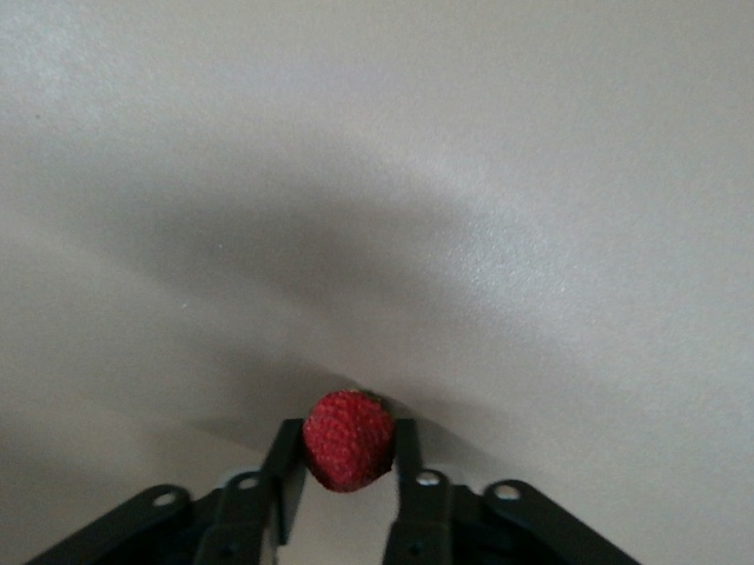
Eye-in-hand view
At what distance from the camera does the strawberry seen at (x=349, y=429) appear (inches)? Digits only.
5.5
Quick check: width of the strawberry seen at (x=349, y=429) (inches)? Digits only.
1.1
